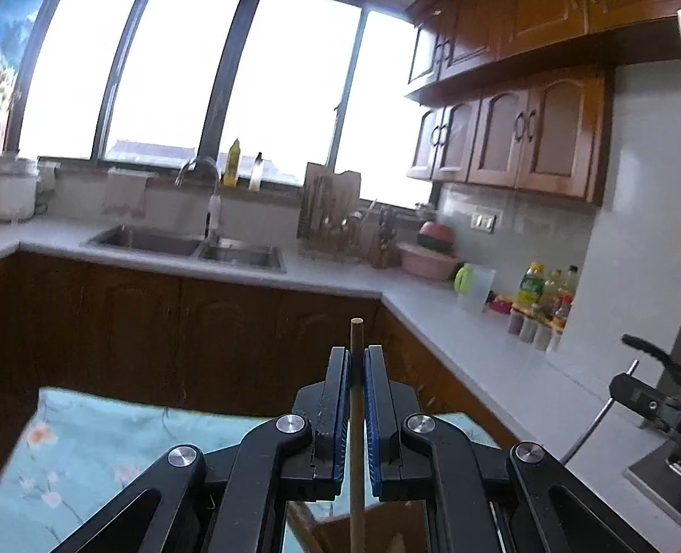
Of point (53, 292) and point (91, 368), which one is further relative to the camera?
point (91, 368)

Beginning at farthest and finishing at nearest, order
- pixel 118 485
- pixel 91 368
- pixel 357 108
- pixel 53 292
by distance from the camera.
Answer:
1. pixel 357 108
2. pixel 91 368
3. pixel 53 292
4. pixel 118 485

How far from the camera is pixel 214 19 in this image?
144.3 centimetres

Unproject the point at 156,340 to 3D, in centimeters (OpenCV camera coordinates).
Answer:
(-65.2, 22.8, 111.7)

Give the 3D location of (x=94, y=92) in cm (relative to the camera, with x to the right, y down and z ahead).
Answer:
(-134.6, -97.8, 136.5)

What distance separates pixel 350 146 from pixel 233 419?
5.283 feet

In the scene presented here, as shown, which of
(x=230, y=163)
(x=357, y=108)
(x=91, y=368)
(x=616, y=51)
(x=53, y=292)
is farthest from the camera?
(x=357, y=108)

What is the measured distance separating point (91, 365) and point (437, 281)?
1.52 m

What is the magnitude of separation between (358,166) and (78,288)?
1477 millimetres

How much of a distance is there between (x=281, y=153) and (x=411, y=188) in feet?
2.48

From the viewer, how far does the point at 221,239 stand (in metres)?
1.60

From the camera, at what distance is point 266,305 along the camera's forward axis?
1185mm

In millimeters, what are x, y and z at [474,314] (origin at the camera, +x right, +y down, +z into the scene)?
(475, 137, 1185)

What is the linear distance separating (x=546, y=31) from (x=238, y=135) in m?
1.35

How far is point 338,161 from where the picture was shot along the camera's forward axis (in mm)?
1820

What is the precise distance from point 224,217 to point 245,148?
360mm

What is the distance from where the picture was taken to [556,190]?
32.43 inches

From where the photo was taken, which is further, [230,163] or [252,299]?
[230,163]

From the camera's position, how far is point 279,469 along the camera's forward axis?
0.224ft

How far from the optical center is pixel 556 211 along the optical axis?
1.13 metres

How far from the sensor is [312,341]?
1.26 metres

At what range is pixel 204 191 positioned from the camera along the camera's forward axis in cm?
153.1

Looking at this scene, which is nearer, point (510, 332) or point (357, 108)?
point (510, 332)
